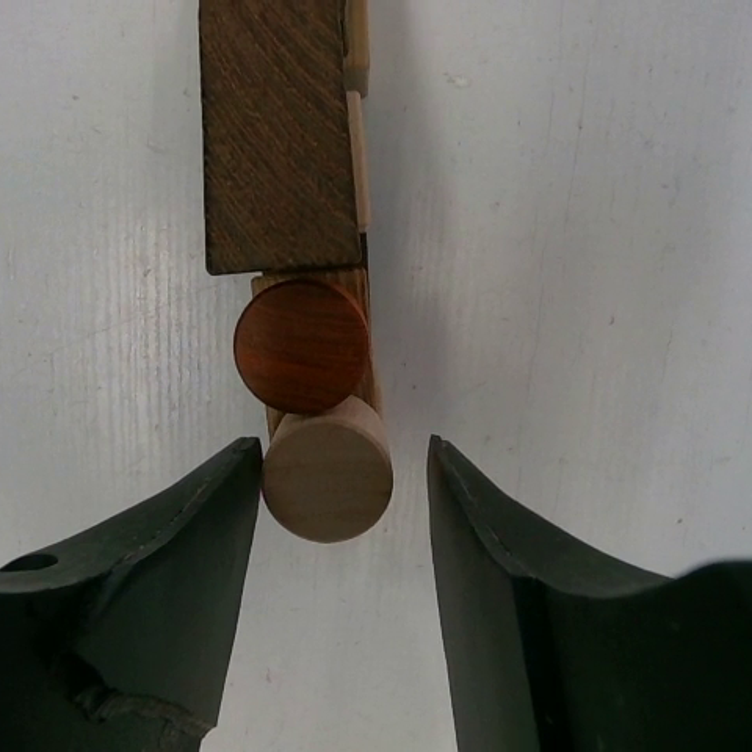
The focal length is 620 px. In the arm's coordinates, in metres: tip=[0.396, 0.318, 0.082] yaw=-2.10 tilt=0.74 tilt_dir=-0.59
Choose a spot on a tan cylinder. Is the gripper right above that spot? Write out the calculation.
Tan cylinder: pixel (326, 470)
Spot straight below the gripper: (342, 453)
Error right in the image ≈ -0.004 m
Error up in the image ≈ 0.000 m
Image right, in the arm's axes = (cos(yaw), sin(yaw)) = (cos(-2.10), sin(-2.10)) = (-0.505, -0.863)
Image up, in the arm's axes = (-sin(yaw), cos(yaw)) = (0.863, -0.505)
Move = error right · image right + error up · image up = -0.004 · (-0.505, -0.863) + 0.000 · (0.863, -0.505) = (0.002, 0.003) m
Goal = tip + move = (0.396, 0.318) + (0.002, 0.003) = (0.398, 0.321) m
Distance to move = √(0.002² + 0.003²) = 0.004 m
Lined up (within 0.02 m)? 0.004 < 0.02, so yes
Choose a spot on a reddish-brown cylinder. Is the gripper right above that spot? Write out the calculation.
Reddish-brown cylinder: pixel (301, 345)
Spot straight below the gripper: (342, 453)
Error right in the image ≈ -0.009 m
Error up in the image ≈ 0.029 m
Image right, in the arm's axes = (cos(yaw), sin(yaw)) = (cos(-2.10), sin(-2.10)) = (-0.505, -0.863)
Image up, in the arm's axes = (-sin(yaw), cos(yaw)) = (0.863, -0.505)
Move = error right · image right + error up · image up = -0.009 · (-0.505, -0.863) + 0.029 · (0.863, -0.505) = (0.030, -0.007) m
Goal = tip + move = (0.396, 0.318) + (0.030, -0.007) = (0.426, 0.311) m
Distance to move = √(0.030² + (-0.007)²) = 0.031 m
Lined up (within 0.02 m)? 0.031 ≥ 0.02, so no
